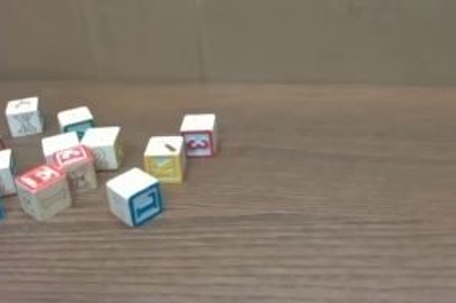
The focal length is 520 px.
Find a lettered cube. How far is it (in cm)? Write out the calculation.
Position in the image: (166, 151)
Edge pixels: (165, 137), (165, 181)
Span in pixels = 181 − 137 = 44 px
Real span ≈ 3.9 cm
Depth = focal length × real span / span in pixels = 520 × 3.9 / 44 = 46.1 cm
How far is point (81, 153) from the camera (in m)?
0.443
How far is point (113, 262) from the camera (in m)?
0.367
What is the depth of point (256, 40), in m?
0.620
